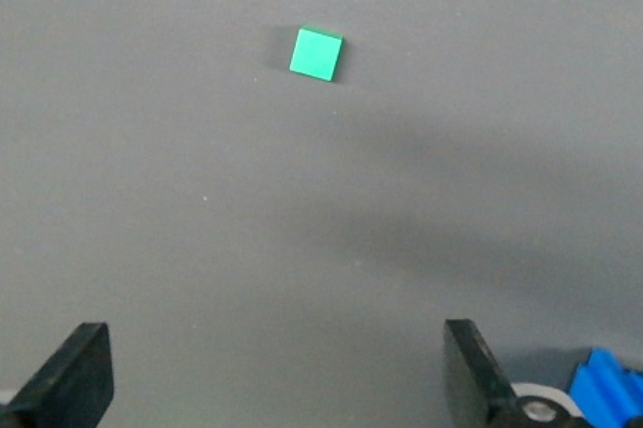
What's the minimum gripper opening that fits around the green cube seen at <318, 55>?
A) 3.9 centimeters
B) 1.8 centimeters
Answer:
A)
Estimate how far from the lens the green cube seen at <318, 55> is.
A) 170.2 centimeters
B) 91.3 centimeters
C) 48.9 centimeters
Answer:
C)
